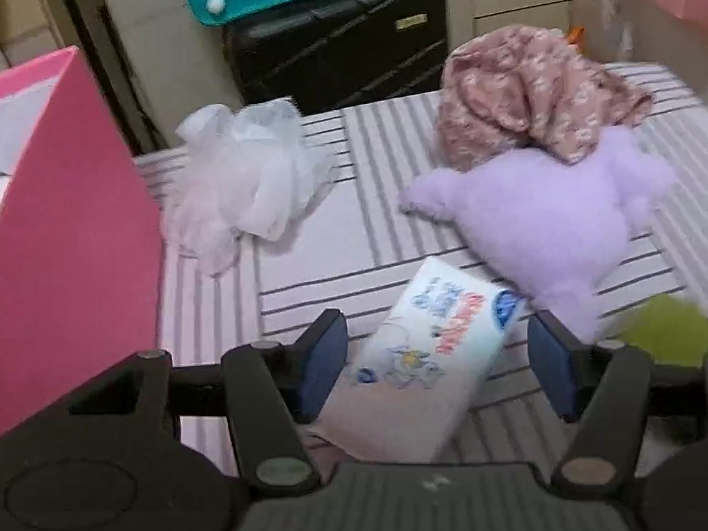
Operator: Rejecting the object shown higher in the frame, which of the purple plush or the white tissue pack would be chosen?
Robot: the white tissue pack
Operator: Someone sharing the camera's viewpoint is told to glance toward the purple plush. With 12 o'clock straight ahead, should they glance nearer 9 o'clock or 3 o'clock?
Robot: 3 o'clock
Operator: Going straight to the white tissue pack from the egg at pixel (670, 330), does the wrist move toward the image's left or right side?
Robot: left
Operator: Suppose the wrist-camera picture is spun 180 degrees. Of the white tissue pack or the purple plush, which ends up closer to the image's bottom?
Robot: the purple plush
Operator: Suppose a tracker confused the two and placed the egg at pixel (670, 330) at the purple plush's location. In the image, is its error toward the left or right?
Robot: left
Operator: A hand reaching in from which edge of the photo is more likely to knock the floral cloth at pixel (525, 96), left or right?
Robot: right
